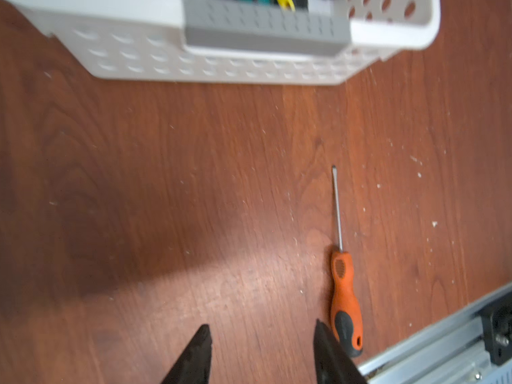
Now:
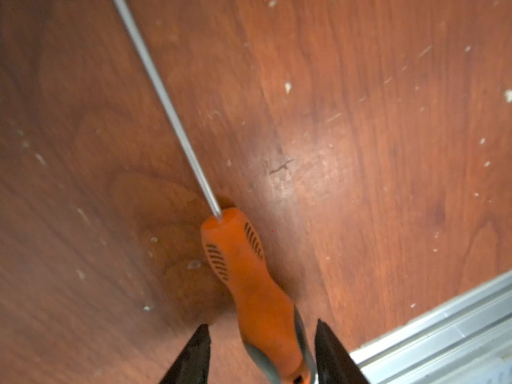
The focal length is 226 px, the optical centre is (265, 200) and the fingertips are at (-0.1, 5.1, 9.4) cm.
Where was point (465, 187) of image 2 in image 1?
[424, 259]
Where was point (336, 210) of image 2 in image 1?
[376, 259]
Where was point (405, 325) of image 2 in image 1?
[408, 338]
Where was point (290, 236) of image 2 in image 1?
[359, 267]
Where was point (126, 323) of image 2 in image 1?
[291, 298]
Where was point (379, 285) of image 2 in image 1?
[394, 305]
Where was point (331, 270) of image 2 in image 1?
[374, 290]
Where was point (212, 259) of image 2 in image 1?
[337, 267]
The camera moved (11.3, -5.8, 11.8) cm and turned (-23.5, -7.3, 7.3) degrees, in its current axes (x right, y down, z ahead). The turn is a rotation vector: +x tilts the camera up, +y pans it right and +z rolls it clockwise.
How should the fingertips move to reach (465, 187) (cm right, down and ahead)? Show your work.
Same point in image 1: (424, 259)
Lens distortion: small, but non-square pixels can throw off triangulation
Depth by eye ≈ 10.9 cm
Right of the camera = (x - centre x) × depth / focal length = (465 - 265) × 10.9 / 226 = 9.6 cm
Down from the camera = (y - centre y) × depth / focal length = (187 - 200) × 10.9 / 226 = -0.6 cm
From the fingertips = (right, down, depth) - fingertips = (9.6, -0.6, 10.9) - (-0.1, 5.1, 9.4) = (9.7, -5.7, 1.5) cm
Between the fingers? no
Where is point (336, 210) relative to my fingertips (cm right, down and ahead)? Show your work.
Same point in image 1: (376, 259)
Lens distortion: small
Corrected for the turn = (376, 259) rotated by (23.5, 7.3, -7.3) degrees = (414, 148)
Shift in x = 414 - 336 = 78 px
Pixels from centre = 414 - 265 = 149 px
Depth = (focal length × move right - pixels from centre × move ahead) / shift = (226 × 11.3 - 149 × 11.8) / 78 = (2553.8 - 1758.2) / 78 = 795.6 / 78 = 10.2 cm
Right of the camera = (x - centre x) × depth / focal length = (336 - 265) × 10.2 / 226 = 3.2 cm
Down from the camera = (y - centre y) × depth / focal length = (210 - 200) × 10.2 / 226 = 0.5 cm
From the fingertips = (right, down, depth) - fingertips = (3.2, 0.5, 10.2) - (-0.1, 5.1, 9.4) = (3.3, -4.6, 0.8) cm
Between the fingers? no
